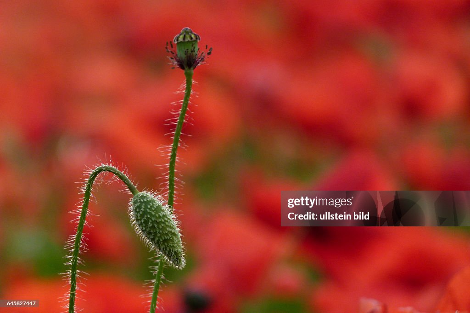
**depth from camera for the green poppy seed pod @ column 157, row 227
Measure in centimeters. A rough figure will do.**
20

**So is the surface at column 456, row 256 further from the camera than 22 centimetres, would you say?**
Yes

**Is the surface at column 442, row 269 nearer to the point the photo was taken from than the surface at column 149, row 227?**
No

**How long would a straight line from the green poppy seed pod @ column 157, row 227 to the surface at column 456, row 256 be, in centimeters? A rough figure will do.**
14

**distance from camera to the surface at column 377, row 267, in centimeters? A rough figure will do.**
30

